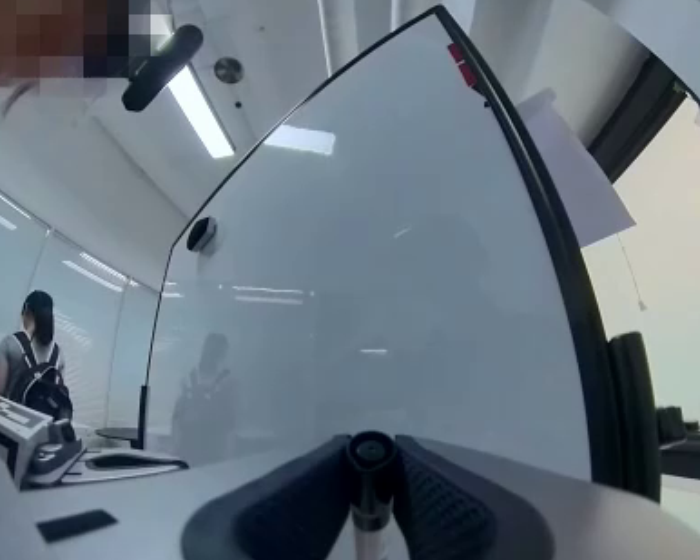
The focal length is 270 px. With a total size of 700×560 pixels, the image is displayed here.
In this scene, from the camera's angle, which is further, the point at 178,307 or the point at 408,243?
the point at 178,307

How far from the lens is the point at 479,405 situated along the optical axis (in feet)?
0.54

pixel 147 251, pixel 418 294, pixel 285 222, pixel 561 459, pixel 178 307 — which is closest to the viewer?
pixel 561 459

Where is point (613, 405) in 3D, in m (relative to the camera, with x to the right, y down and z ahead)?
(0.150, 0.069, 0.106)

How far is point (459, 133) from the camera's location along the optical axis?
248mm

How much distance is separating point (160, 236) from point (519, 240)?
12.413 ft

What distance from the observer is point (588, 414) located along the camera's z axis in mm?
116

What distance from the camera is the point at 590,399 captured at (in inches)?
4.64

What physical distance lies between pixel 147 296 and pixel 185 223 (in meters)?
1.10

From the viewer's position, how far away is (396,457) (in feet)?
0.29

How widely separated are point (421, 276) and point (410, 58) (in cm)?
35.2

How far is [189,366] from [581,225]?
0.70 meters

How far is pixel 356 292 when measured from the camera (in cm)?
27.6

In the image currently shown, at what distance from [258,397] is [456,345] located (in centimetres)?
27.9

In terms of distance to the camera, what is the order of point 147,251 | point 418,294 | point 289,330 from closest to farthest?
point 418,294, point 289,330, point 147,251

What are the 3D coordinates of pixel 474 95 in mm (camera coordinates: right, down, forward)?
(129, -201, 249)

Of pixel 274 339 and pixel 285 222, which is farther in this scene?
pixel 285 222

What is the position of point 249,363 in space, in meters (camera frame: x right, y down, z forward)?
(-0.150, 0.121, 0.380)

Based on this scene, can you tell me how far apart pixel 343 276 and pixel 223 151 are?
209.4cm

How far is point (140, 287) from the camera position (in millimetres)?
2768

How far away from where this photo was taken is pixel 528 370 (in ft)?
0.49

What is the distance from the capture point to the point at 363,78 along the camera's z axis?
1.358 feet

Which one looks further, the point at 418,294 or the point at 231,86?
the point at 231,86
